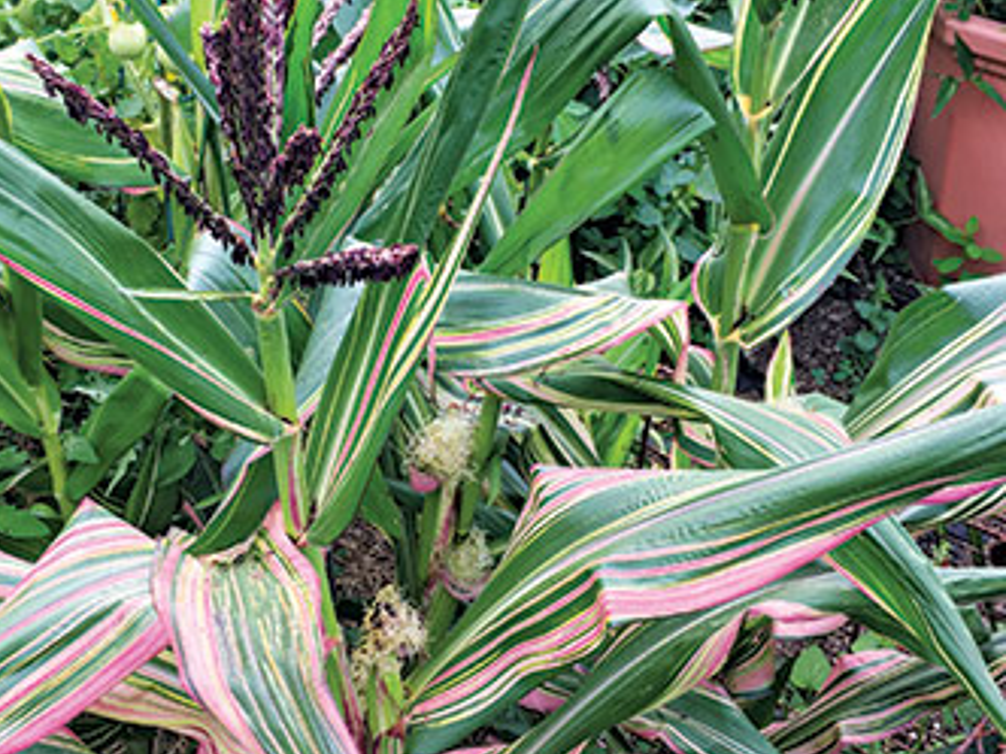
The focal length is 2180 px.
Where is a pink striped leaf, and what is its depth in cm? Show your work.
Location: (386, 364)
Edge pixels: (313, 540), (531, 62)
Apparent size = √((531 − 313)² + (540 − 62)²) = 525 px
Physical size ≈ 26.4 cm
Distance from the camera = focal length × physical size ÷ apparent size = 2180 × 26.4 ÷ 525 = 109.6 cm
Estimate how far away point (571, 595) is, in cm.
112.1
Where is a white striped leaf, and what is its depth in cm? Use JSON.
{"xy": [283, 697], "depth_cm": 104.2}
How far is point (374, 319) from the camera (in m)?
1.085
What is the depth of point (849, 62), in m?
1.336
